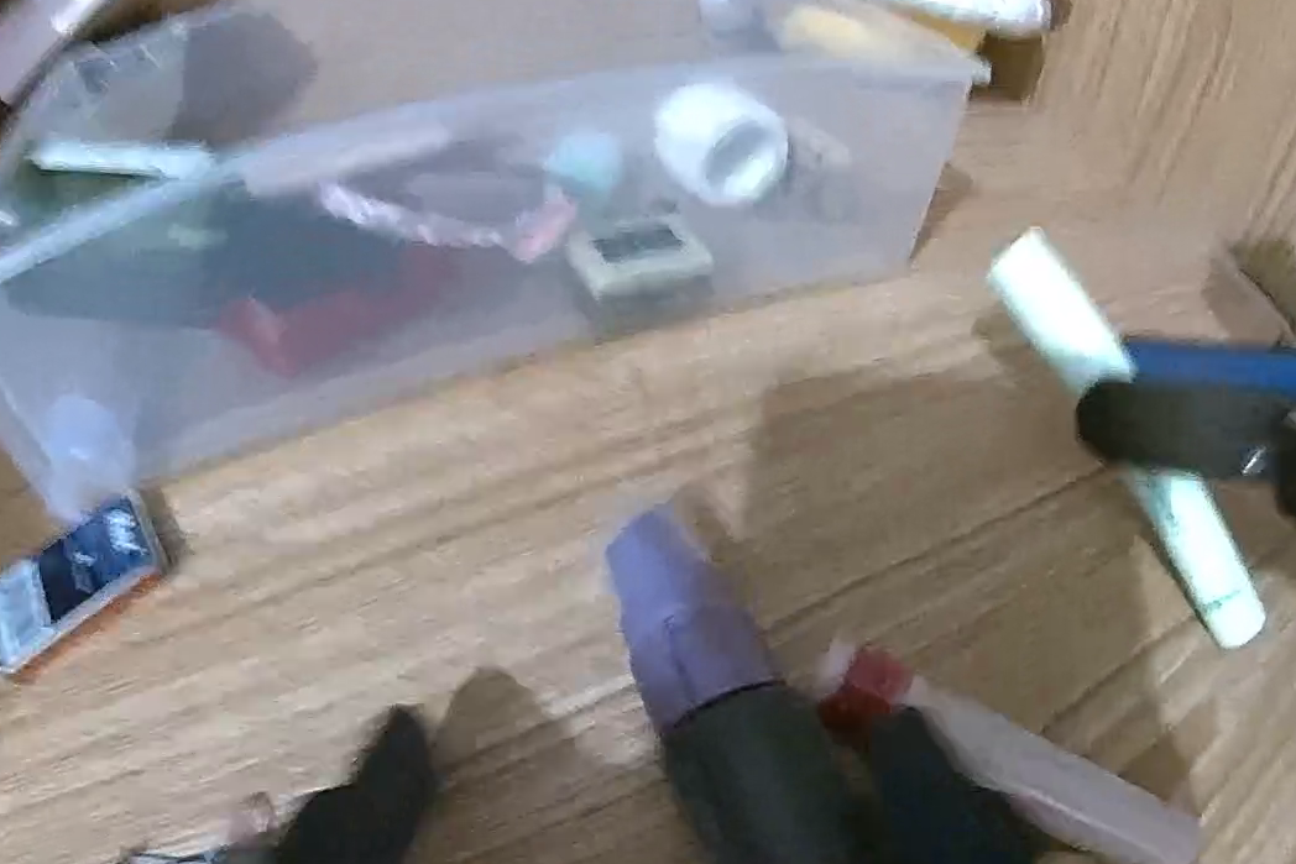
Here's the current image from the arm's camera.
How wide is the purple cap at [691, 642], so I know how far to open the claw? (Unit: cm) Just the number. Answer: 2.0
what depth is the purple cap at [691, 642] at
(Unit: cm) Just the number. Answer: 12.5
